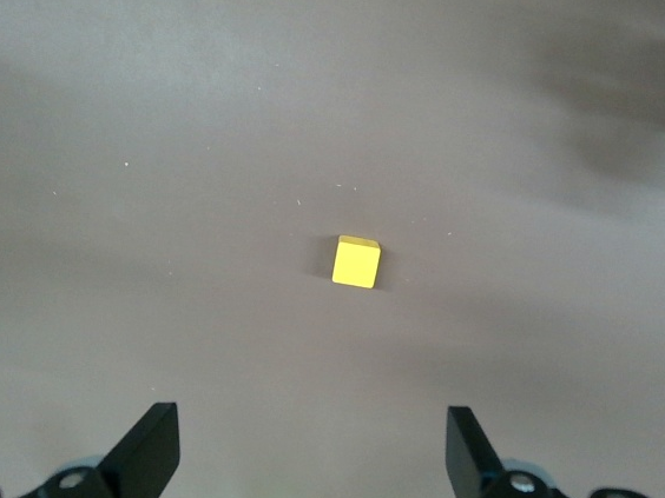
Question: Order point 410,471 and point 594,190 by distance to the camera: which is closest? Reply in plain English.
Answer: The closer one is point 594,190.

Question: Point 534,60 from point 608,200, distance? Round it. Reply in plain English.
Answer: That's roughly 20 centimetres.

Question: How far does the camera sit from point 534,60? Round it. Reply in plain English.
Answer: Point 534,60 sits about 53 centimetres away.

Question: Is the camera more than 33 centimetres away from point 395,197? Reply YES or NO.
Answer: YES.

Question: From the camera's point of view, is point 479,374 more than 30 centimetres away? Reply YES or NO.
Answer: YES.

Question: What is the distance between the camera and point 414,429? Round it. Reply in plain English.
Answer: Looks like 63 centimetres.

